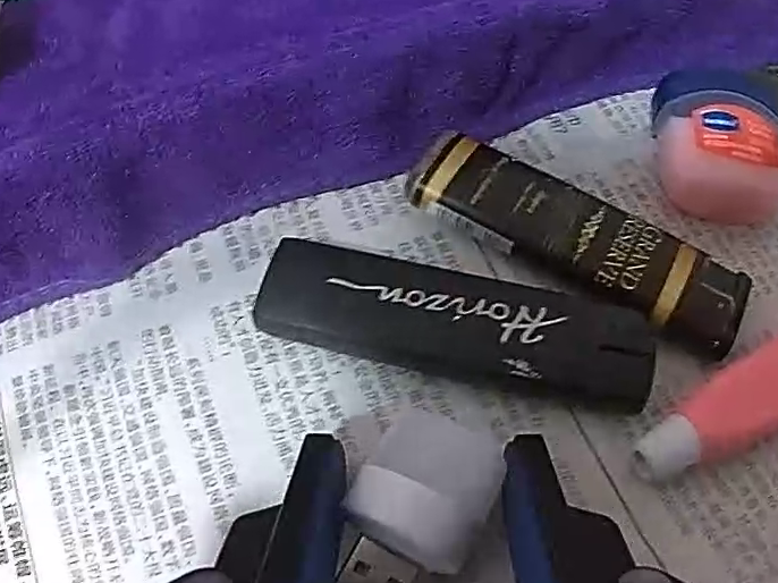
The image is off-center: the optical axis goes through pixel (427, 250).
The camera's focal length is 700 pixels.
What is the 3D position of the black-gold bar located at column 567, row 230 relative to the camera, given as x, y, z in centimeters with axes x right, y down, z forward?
(3.1, -1.0, 14.7)
